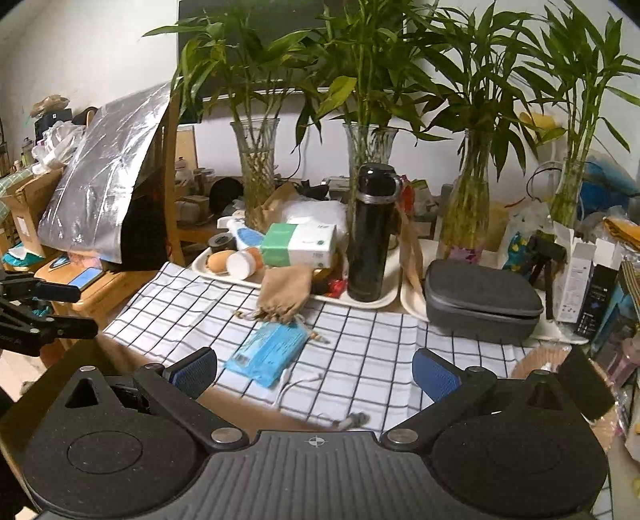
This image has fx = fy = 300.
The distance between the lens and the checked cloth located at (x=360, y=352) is 0.44 m.
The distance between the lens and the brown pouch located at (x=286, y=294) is 0.52 m.
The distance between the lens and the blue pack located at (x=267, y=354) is 0.42 m.
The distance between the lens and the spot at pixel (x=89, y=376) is 0.07 m.
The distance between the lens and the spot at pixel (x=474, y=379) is 0.08 m.
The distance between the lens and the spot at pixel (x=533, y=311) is 0.38 m.
